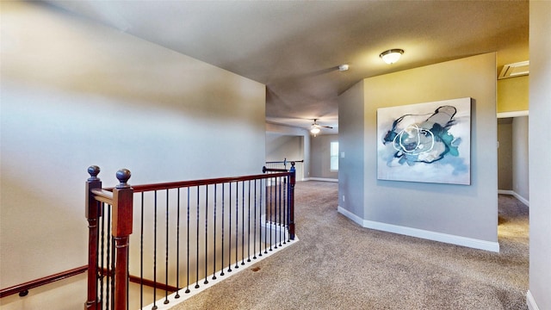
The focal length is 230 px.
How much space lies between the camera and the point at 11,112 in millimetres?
1839

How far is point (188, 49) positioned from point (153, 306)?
2.77m

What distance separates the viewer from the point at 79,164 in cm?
218

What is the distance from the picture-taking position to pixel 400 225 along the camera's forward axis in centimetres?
358

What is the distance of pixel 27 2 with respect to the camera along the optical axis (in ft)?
6.30

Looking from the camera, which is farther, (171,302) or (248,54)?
(248,54)

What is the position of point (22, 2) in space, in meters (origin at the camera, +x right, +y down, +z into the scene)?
(-2.10, -1.27, 1.90)

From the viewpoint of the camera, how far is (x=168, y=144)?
2.89 m

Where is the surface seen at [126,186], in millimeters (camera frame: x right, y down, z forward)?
(-848, 179, 1301)

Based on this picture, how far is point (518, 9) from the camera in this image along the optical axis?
80.6 inches

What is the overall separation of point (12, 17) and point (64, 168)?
128 centimetres

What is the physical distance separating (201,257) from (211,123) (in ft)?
6.58

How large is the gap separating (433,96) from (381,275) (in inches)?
103

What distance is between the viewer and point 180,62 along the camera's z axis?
3021mm

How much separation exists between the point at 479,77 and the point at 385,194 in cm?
201

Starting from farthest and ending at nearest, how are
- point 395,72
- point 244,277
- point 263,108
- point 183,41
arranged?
point 263,108
point 395,72
point 183,41
point 244,277

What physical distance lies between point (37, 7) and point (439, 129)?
4619 millimetres

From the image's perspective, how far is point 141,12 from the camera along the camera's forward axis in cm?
215

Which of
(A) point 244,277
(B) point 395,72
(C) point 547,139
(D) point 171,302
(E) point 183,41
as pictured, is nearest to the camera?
(C) point 547,139

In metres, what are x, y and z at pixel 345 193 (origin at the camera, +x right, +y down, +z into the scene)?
(1.44, 0.79, 4.67)

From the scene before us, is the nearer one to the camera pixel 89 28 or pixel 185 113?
pixel 89 28

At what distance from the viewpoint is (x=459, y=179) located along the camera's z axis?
10.1 feet

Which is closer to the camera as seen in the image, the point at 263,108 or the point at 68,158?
the point at 68,158
